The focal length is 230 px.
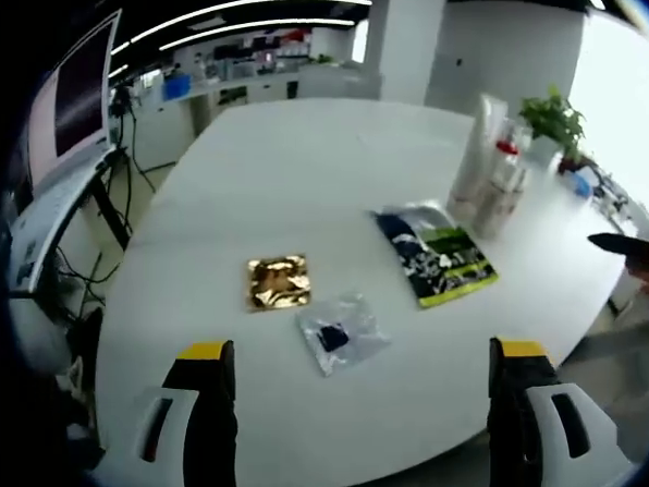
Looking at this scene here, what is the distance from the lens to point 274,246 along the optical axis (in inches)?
10.24

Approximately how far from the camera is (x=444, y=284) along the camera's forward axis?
0.218 metres

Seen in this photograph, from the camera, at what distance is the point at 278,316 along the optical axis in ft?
0.657

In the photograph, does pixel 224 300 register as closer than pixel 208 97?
Yes

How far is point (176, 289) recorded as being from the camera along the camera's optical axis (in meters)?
0.216

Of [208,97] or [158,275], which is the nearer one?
[158,275]

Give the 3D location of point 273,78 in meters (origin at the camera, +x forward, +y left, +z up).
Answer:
(1.887, 0.578, 1.663)

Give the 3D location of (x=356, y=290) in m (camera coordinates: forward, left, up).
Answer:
(0.220, -0.031, -0.046)

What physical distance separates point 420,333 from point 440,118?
3.178 feet

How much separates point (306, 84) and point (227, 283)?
3.738ft

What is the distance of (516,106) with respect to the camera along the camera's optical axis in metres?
1.506

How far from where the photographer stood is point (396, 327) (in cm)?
19.1

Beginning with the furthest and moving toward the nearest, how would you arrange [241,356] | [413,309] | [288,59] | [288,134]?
[288,59] → [288,134] → [413,309] → [241,356]

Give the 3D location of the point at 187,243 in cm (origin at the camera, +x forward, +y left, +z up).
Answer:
(26.4, 18.0, 0.0)

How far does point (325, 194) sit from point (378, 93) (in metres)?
1.007

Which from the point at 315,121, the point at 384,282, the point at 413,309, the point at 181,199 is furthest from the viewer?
the point at 315,121

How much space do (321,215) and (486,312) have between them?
23.1 cm

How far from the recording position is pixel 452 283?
0.718 ft

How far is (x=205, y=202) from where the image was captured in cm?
32.6

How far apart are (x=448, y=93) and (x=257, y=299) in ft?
11.245

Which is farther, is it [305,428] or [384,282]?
[384,282]

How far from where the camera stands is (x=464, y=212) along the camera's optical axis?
0.941 ft

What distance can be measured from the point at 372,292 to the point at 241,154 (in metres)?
0.401
